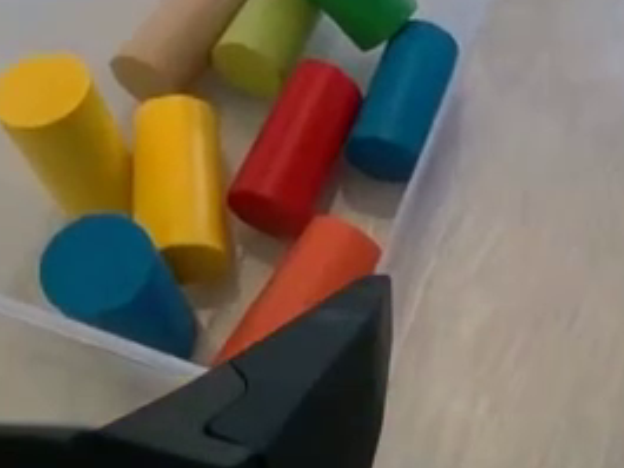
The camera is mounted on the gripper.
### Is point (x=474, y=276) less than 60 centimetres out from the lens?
Yes

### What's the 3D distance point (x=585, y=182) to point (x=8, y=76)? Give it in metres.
0.208 metres

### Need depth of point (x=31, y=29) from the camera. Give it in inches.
13.3 inches

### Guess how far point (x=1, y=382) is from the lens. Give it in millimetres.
270 millimetres

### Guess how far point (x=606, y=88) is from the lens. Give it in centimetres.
31.4 centimetres

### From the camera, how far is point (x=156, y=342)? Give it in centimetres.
23.6 centimetres

